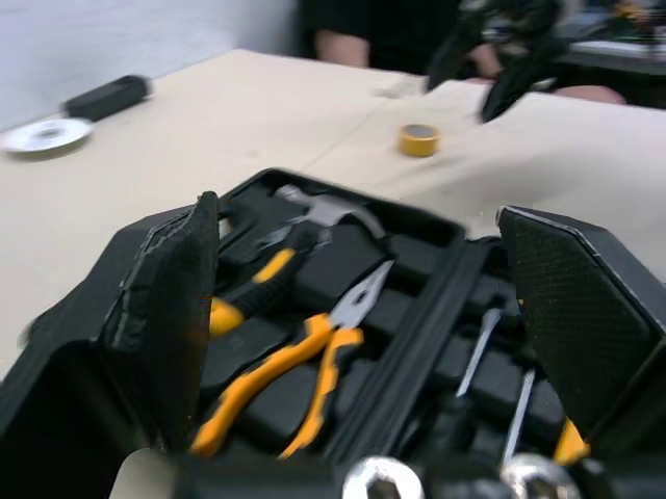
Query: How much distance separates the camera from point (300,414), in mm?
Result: approx. 197 mm
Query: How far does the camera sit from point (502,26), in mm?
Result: approx. 326 mm
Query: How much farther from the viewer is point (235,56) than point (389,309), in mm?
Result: approx. 606 mm
